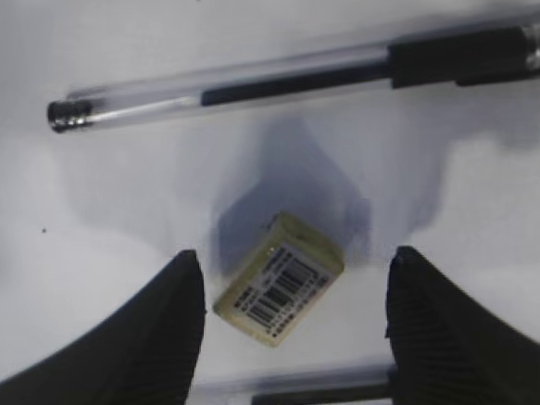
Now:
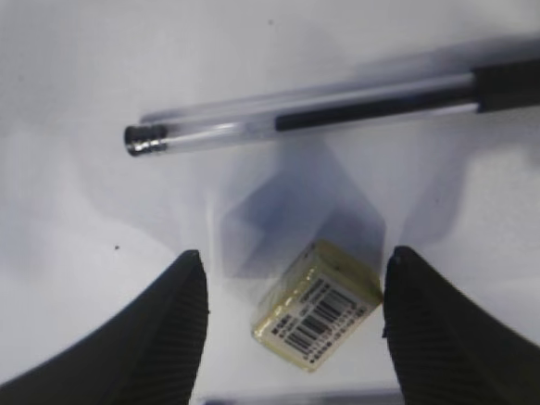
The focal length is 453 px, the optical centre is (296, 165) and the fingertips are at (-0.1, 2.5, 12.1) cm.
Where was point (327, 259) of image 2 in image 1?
[289, 228]
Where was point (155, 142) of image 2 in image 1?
[80, 118]
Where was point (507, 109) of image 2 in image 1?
[420, 85]
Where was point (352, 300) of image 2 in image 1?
[314, 270]
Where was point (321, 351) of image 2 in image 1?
[284, 324]
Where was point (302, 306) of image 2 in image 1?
[264, 277]
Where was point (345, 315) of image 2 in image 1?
[307, 285]
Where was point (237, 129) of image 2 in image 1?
[165, 104]
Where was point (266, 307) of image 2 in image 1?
[228, 281]
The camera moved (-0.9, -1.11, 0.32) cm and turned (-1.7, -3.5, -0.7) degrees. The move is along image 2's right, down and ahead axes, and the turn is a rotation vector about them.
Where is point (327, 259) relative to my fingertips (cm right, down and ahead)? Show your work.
Same point in image 1: (289, 228)
Lens distortion: small
Without the rotation = (289, 228) rotated by (1.7, 3.5, 0.7) degrees = (316, 214)
Parallax in y = 214 - 259 = -45 px
Pixels from centre = 214 - 165 = 49 px
Depth = (focal length · move down - pixels from centre · move ahead) / parallax = (453 · (-1.11) - 49 · 0.32) / (-45) = (-502.83 - 15.68) / (-45) = -518.51 / (-45) = 11.5 cm
Right of the camera = (x - centre x) · depth / focal length = (327 - 296) · 11.5 / 453 = 0.8 cm
Down from the camera = (y - centre y) · depth / focal length = (259 - 165) · 11.5 / 453 = 2.4 cm
From the fingertips = (right, down, depth) - fingertips = (0.8, 2.4, 11.5) - (-0.1, 2.5, 12.1) = (0.9, -0.1, -0.6) cm
Is that point where the fingertips would close? yes
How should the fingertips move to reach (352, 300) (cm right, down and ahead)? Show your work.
Same point in image 1: (314, 270)
Lens distortion: small
Without the rotation = (314, 270) rotated by (1.7, 3.5, 0.7) degrees = (340, 257)
Parallax in y = 257 - 300 = -43 px
Pixels from centre = 257 - 165 = 92 px
Depth = (focal length · move down - pixels from centre · move ahead) / parallax = (453 · (-1.11) - 92 · 0.32) / (-43) = (-502.83 - 29.44) / (-43) = -532.27 / (-43) = 12.4 cm
Right of the camera = (x - centre x) · depth / focal length = (352 - 296) · 12.4 / 453 = 1.5 cm
Down from the camera = (y - centre y) · depth / focal length = (300 - 165) · 12.4 / 453 = 3.7 cm
From the fingertips = (right, down, depth) - fingertips = (1.5, 3.7, 12.4) - (-0.1, 2.5, 12.1) = (1.6, 1.2, 0.3) cm
Is that point where the fingertips would close? maybe
